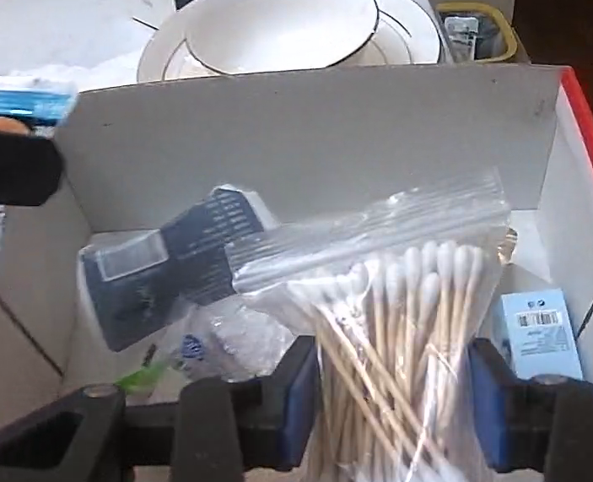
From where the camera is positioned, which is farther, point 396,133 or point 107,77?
point 107,77

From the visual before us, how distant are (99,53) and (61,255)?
254mm

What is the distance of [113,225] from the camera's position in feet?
1.253

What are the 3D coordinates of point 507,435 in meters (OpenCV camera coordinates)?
(0.033, 0.032, 0.095)

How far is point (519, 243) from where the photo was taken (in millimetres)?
345

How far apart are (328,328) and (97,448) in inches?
3.12

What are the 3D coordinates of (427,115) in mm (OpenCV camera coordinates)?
(65, -63, 305)

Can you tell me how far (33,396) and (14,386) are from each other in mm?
19

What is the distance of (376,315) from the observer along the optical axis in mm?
146

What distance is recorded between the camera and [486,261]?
0.149 m

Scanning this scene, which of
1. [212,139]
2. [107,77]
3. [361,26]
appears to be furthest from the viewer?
[107,77]

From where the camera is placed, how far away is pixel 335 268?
15.7 centimetres

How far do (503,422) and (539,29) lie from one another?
188.1 cm

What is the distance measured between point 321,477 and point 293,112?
215 millimetres

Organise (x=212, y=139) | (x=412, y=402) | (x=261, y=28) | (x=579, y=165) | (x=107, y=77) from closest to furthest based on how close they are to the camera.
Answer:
(x=412, y=402) → (x=579, y=165) → (x=212, y=139) → (x=261, y=28) → (x=107, y=77)

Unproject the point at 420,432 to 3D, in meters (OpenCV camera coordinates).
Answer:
(0.025, 0.041, 0.127)

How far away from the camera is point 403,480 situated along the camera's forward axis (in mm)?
122

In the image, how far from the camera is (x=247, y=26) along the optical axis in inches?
15.34

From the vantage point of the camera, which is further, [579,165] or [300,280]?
[579,165]

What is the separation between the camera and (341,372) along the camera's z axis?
0.456 ft

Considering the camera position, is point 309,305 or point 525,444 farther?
point 309,305

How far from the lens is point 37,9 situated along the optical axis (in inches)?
23.26

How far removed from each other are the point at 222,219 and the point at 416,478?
19.5cm
